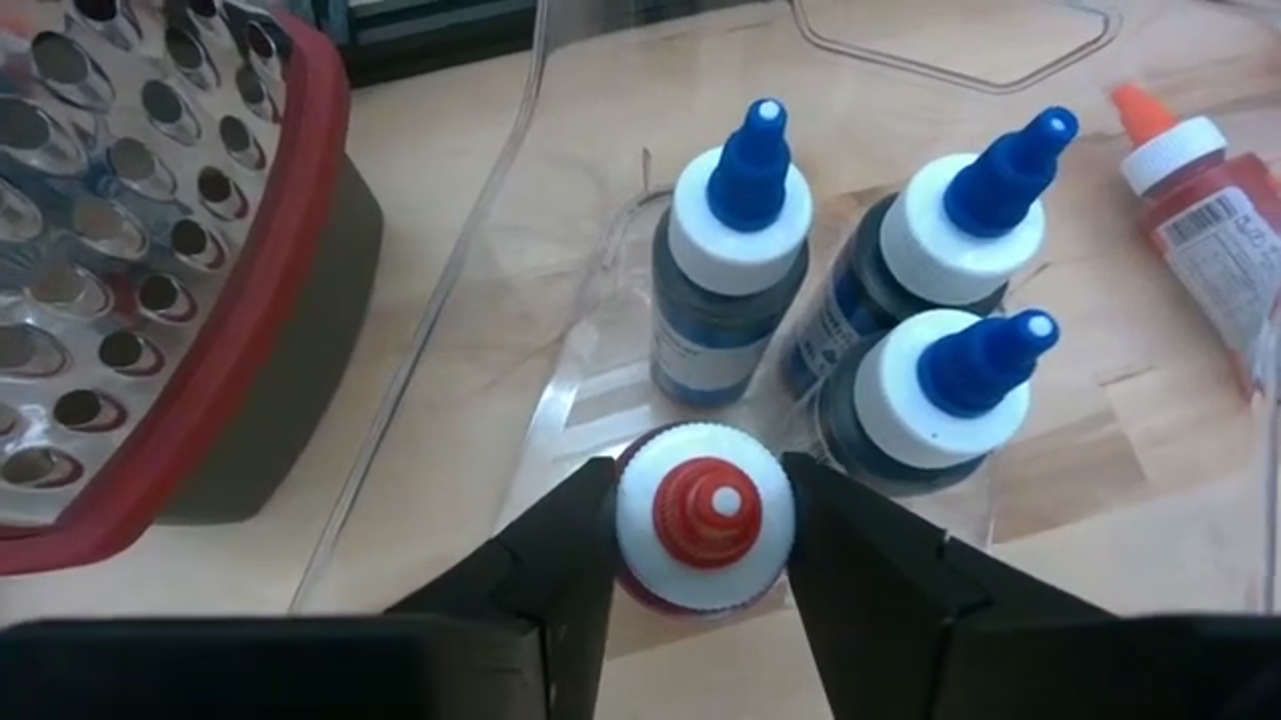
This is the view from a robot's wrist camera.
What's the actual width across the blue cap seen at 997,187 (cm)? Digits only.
1.2
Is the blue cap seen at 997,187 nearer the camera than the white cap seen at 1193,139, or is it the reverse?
blue cap
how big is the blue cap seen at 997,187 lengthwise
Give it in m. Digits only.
0.025
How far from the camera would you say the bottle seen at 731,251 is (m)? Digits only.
0.122
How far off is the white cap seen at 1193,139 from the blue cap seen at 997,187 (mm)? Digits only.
164
